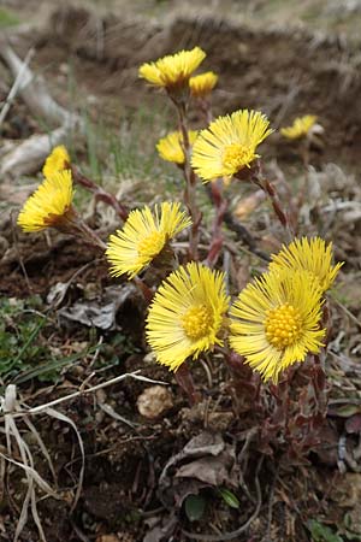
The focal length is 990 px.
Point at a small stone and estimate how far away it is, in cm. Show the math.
Position in the image: (154, 401)
Opposite edges: (140, 411), (170, 392)
Span in pixels = sqrt((170 - 140)^2 + (411 - 392)^2) = 36 px
Real span: about 1.2 cm
Distance = focal length * real span / span in pixels = 990 * 1.2 / 36 = 33.0 cm
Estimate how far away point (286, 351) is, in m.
0.263
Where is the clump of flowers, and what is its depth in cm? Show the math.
Position in the image: (191, 275)
Opposite edges: (141, 69), (311, 441)
Span in pixels = sqrt((311 - 141)^2 + (441 - 69)^2) = 409 px
Real span: about 11.6 cm
Distance = focal length * real span / span in pixels = 990 * 11.6 / 409 = 28.1 cm
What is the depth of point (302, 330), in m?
0.264
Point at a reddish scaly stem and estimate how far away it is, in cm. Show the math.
Position in the image: (189, 184)
Opposite edges: (181, 102), (196, 259)
Span in pixels = sqrt((196 - 181)^2 + (259 - 102)^2) = 158 px
Real span: about 5.3 cm
Distance = focal length * real span / span in pixels = 990 * 5.3 / 158 = 33.2 cm
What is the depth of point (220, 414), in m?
0.316
